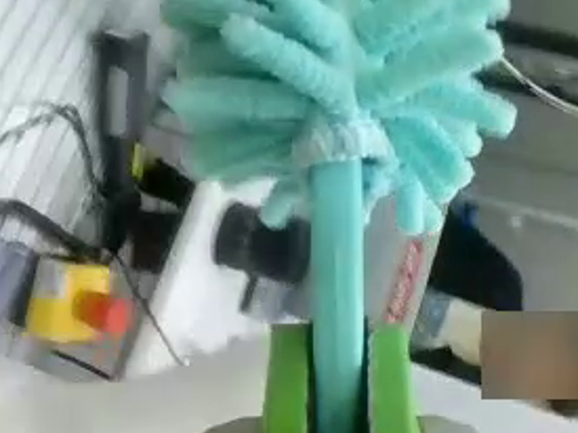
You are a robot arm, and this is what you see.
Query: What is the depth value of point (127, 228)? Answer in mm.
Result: Approx. 837mm.
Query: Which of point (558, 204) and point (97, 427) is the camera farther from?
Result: Point (558, 204).
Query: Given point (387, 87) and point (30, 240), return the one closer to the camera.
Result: Point (387, 87).
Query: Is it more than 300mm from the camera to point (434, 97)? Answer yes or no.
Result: No.
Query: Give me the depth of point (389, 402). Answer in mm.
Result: Approx. 124mm.
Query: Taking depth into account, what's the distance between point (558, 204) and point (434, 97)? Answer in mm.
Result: Approx. 2998mm.
